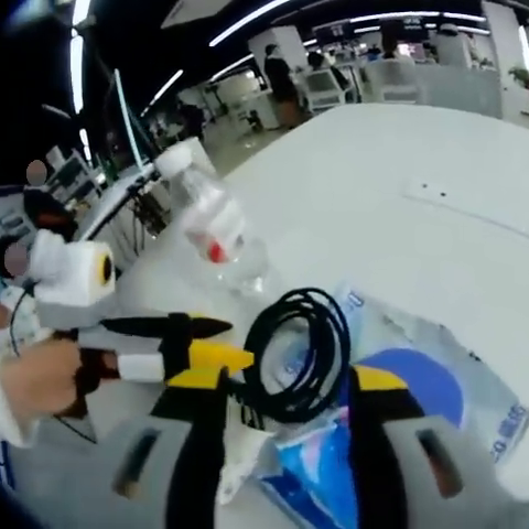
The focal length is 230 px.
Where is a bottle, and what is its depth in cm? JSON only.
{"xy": [208, 215], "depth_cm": 18.5}
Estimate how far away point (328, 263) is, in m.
0.258
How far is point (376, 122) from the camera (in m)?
0.515
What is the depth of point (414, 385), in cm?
13.3
